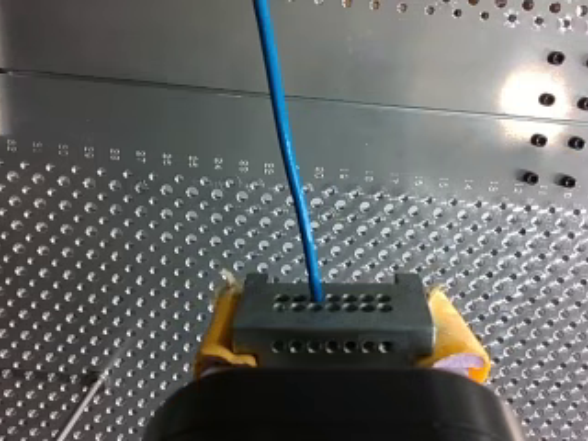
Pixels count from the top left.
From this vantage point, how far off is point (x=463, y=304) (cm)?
Approx. 46.4 centimeters.

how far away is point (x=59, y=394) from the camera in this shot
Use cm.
Approx. 50.7 centimeters.

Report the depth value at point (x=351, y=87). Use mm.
Approx. 418 millimeters.

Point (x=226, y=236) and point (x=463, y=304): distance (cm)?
Approx. 20.9 centimeters.

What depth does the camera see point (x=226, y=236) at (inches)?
Approx. 18.0 inches.

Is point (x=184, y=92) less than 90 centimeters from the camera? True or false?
True.

